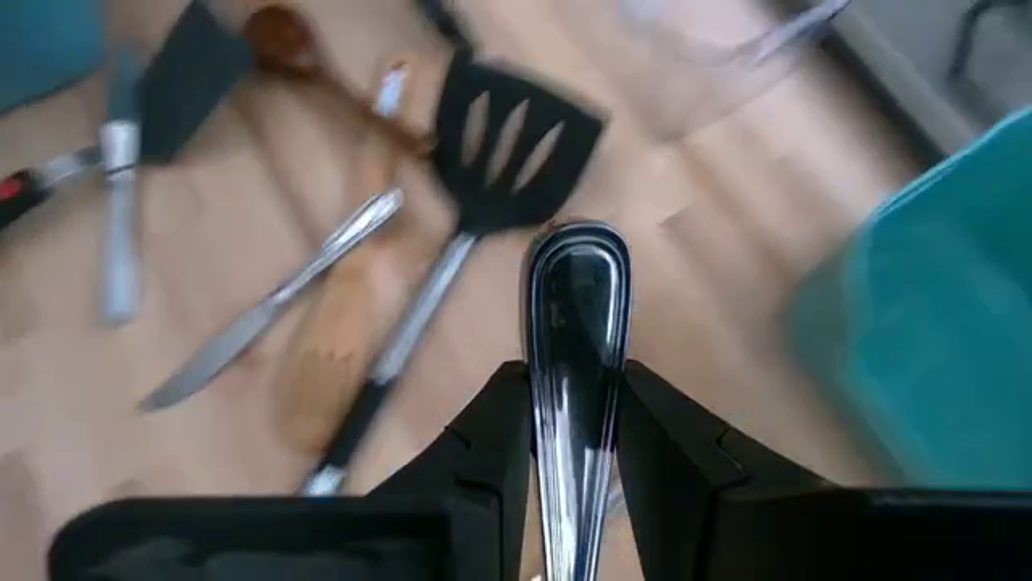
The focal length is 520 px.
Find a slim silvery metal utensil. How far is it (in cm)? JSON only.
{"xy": [223, 347], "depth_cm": 35.5}
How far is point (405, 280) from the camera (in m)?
0.368
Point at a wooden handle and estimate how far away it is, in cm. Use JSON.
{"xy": [342, 331], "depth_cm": 35.1}
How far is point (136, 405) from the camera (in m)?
0.349
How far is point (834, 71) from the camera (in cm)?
40.2
